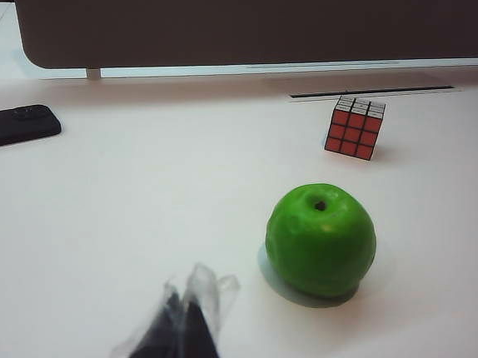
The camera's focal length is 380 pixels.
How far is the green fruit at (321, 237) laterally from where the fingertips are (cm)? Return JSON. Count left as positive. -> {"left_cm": -7.7}
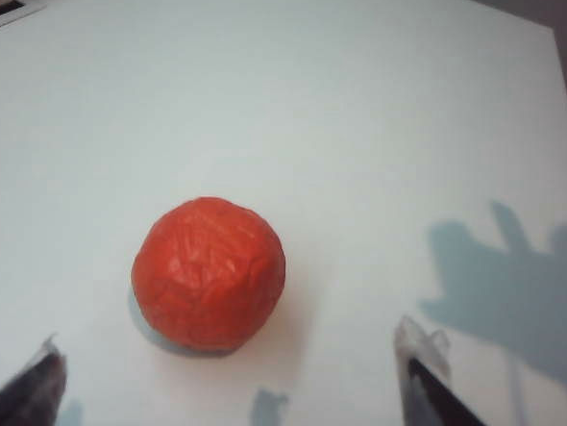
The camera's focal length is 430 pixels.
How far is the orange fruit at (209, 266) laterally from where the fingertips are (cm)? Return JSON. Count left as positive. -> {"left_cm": 1.7}
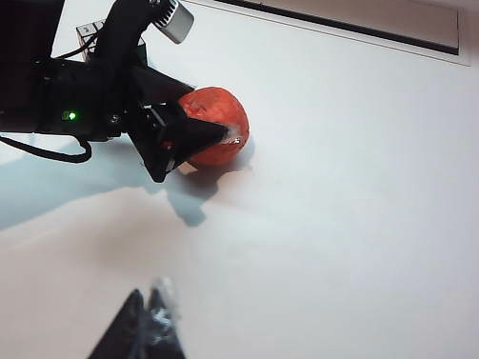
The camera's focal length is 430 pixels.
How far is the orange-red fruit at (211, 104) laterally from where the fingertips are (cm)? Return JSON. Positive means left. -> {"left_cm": -2.4}
